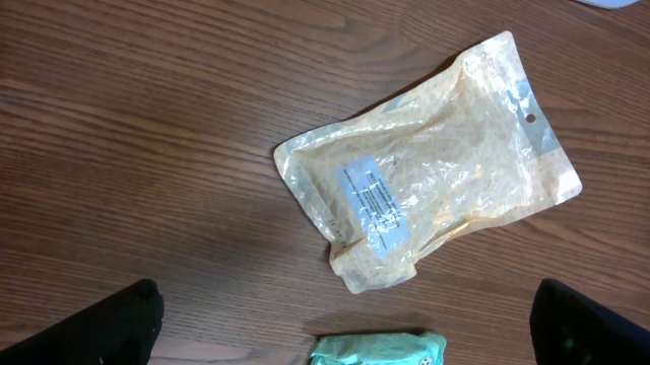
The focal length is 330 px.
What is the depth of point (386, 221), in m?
0.255
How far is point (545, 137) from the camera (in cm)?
28.6
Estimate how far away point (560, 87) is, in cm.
32.2
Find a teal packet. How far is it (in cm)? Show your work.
Location: (387, 349)
Edge pixels: (315, 348), (444, 348)
Span in the image = 444 − 315 = 129 px
Real span ≈ 11.3 cm
Distance = focal length × real span ÷ span in the image = 330 × 11.3 ÷ 129 = 28.9 cm
